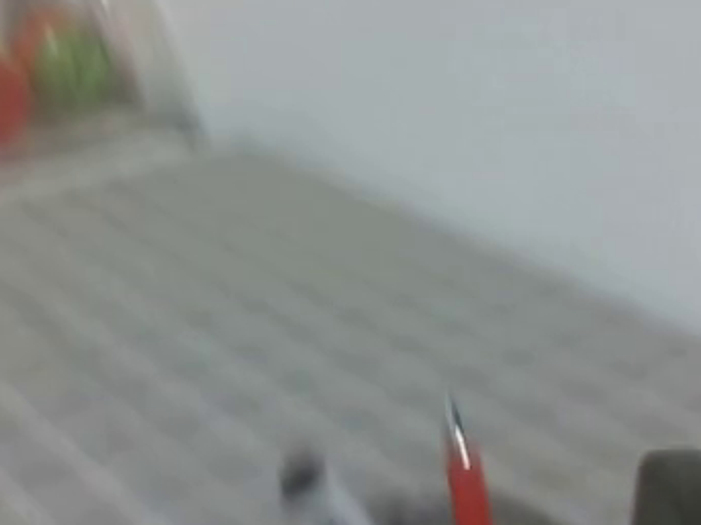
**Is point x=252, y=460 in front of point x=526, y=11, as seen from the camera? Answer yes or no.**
yes

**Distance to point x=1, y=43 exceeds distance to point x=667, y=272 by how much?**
approx. 14.7 in

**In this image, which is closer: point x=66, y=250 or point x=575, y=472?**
point x=575, y=472

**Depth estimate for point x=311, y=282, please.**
approx. 31.4 in

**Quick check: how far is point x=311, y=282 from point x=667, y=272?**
approx. 8.5 in

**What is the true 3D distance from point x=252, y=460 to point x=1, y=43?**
approx. 26.3 in

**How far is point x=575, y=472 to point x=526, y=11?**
approx. 12.5 in

